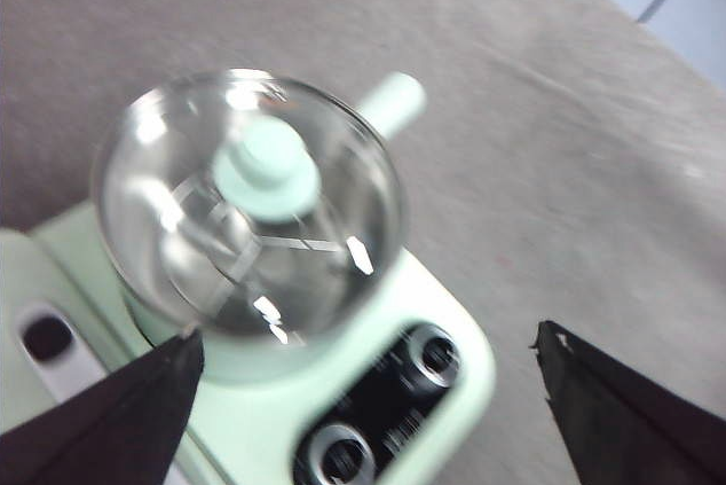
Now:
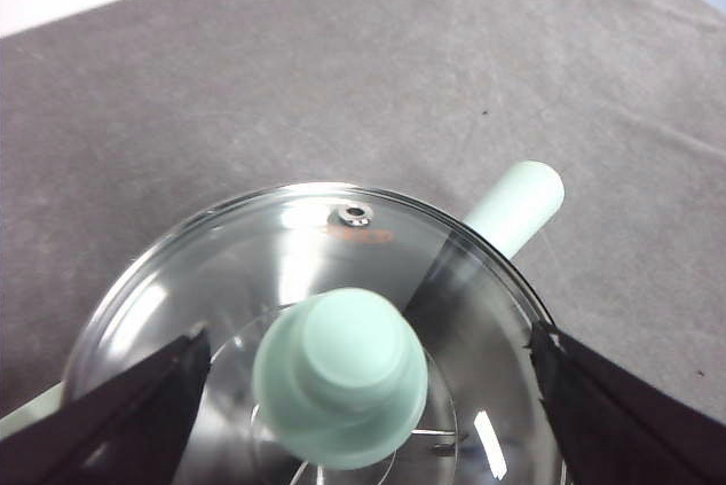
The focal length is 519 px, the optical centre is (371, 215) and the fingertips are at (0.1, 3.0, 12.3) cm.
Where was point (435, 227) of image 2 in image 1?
[328, 107]
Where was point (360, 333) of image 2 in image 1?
[277, 145]
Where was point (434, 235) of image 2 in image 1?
[328, 112]
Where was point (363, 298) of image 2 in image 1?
[280, 129]
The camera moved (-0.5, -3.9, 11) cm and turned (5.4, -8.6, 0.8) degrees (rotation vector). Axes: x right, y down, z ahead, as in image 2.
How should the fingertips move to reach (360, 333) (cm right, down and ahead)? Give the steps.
Same point in image 1: (277, 145)
Lens distortion: small
With the camera's turn undone = (277, 145) rotated by (-5.4, 8.6, -0.8) degrees = (356, 196)
Shift in y = 196 - 333 = -137 px
Pixels from centre = 196 - 215 = -19 px
Depth = (focal length * move down - pixels from centre * move ahead) / shift = (519 * (-3.9) - (-19) * 11) / (-137) = (-2024.1 - (-209)) / (-137) = -1815.1 / (-137) = 13.2 cm
Right of the camera = (x - centre x) * depth / focal length = (360 - 371) * 13.2 / 519 = -0.3 cm
Down from the camera = (y - centre y) * depth / focal length = (333 - 215) * 13.2 / 519 = 3.0 cm
Offset = (right, down, depth) - fingertips = (-0.3, 3.0, 13.2) - (0.1, 3.0, 12.3) = (-0.4, 0.0, 0.9) cm
Would closing now pinch that exact spot? maybe
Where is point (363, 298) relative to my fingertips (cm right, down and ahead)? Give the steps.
Same point in image 1: (280, 129)
Lens distortion: small
With the camera's turn undone = (280, 129) rotated by (-5.4, 8.6, -0.8) degrees = (359, 180)
Shift in y = 180 - 298 = -118 px
Pixels from centre = 180 - 215 = -35 px
Depth = (focal length * move down - pixels from centre * move ahead) / shift = (519 * (-3.9) - (-35) * 11) / (-118) = (-2024.1 - (-385)) / (-118) = -1639.1 / (-118) = 13.9 cm
Right of the camera = (x - centre x) * depth / focal length = (363 - 371) * 13.9 / 519 = -0.2 cm
Down from the camera = (y - centre y) * depth / focal length = (298 - 215) * 13.9 / 519 = 2.2 cm
Offset = (right, down, depth) - fingertips = (-0.2, 2.2, 13.9) - (0.1, 3.0, 12.3) = (-0.3, -0.8, 1.6) cm
Would closing now pinch that exact spot? no
